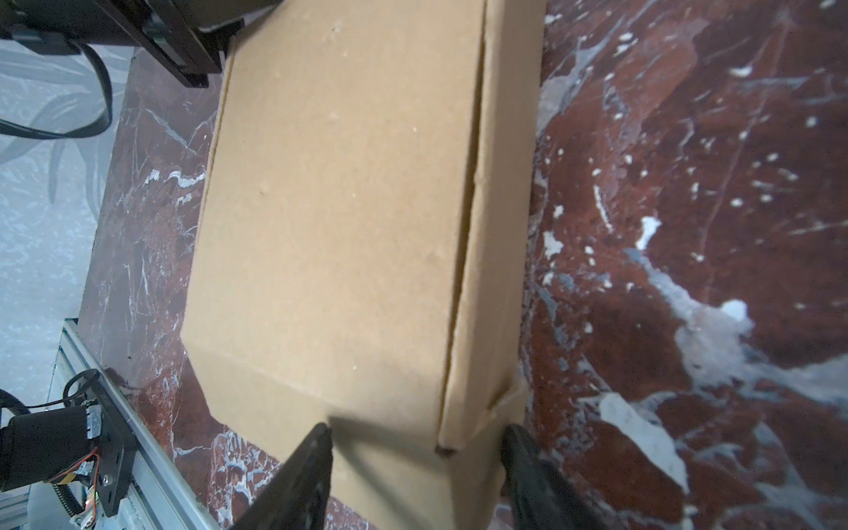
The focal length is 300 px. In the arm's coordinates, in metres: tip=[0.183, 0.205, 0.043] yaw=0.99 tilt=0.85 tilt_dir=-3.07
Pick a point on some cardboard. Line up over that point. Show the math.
Cardboard: at (351, 323)
Where the gripper would land: (409, 438)
Error right in the picture ≈ -0.009 m
Error up in the picture ≈ 0.034 m
Picture right, in the arm's axes = (cos(yaw), sin(yaw)) = (cos(0.99), sin(0.99)) = (0.549, 0.836)
Picture up, in the arm's axes = (-sin(yaw), cos(yaw)) = (-0.836, 0.549)
Move = error right × picture right + error up × picture up = -0.009 × (0.549, 0.836) + 0.034 × (-0.836, 0.549) = (-0.033, 0.011) m
Target = tip + move = (0.183, 0.205) + (-0.033, 0.011) = (0.150, 0.216) m
Length of the move = √((-0.033)² + 0.011²) = 0.035 m
Already lined up (within 0.02 m)? 0.035 ≥ 0.02, so no
